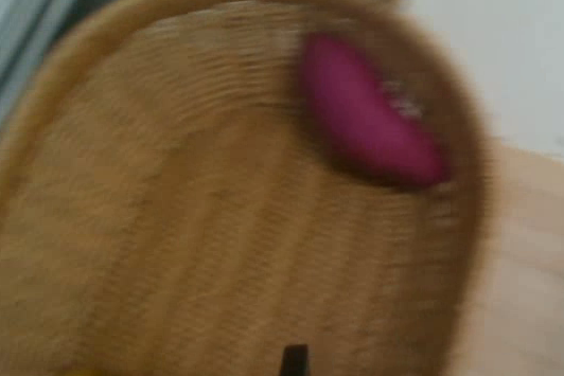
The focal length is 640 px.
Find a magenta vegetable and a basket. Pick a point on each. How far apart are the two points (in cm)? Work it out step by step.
Magenta vegetable: pixel (387, 142), depth ~ 36.0 cm
Basket: pixel (181, 232), depth ~ 38.6 cm
Difference across the image ~ 13.1 cm
Depth difference = 38.6 - 36.0 = 2.6 cm
Distance = sqrt(difference across the image**2 + depth difference**2) = sqrt(13.1**2 + 2.6**2) = 13.4 cm
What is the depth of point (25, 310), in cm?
36.1
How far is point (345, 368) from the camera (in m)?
0.36
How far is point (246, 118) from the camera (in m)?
0.40
